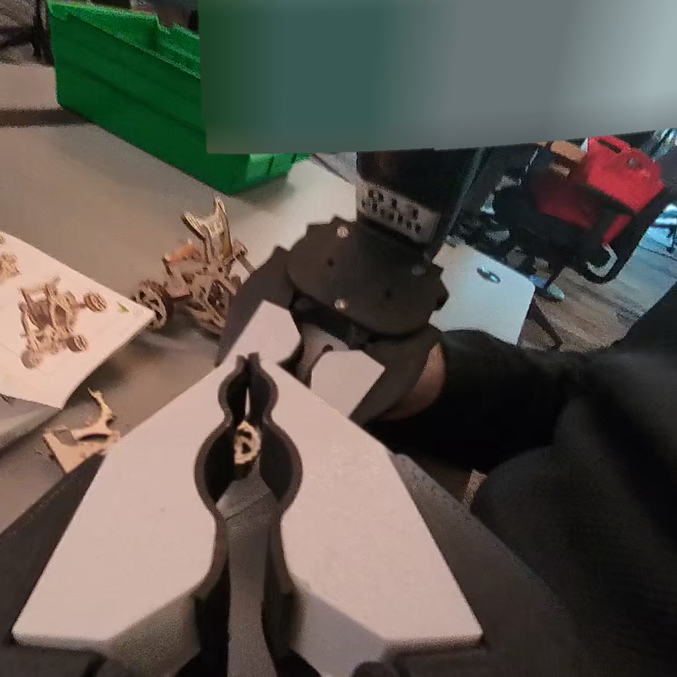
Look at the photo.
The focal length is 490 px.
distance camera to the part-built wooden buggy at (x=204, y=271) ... 33.6 centimetres
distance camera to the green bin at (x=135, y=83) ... 56.9 centimetres
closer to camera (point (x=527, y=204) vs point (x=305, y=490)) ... point (x=305, y=490)
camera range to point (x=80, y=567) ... 6.2 centimetres
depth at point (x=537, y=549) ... 21.2 centimetres
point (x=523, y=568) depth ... 7.4 centimetres
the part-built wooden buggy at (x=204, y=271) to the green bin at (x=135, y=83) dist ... 36.2 centimetres
